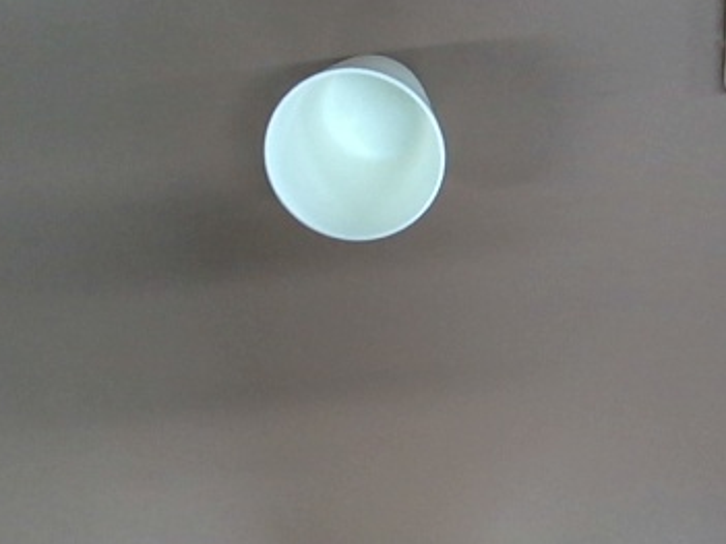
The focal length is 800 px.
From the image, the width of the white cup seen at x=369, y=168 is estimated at 8.0 cm.
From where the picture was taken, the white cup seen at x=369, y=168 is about 37.2 cm away.
